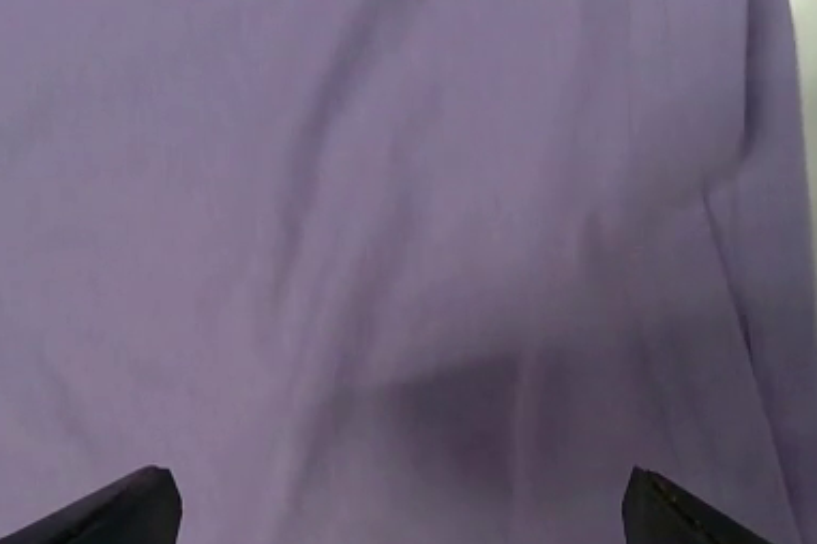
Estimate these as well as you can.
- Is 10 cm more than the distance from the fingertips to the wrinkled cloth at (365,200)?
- Yes
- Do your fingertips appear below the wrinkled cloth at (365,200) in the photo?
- Yes
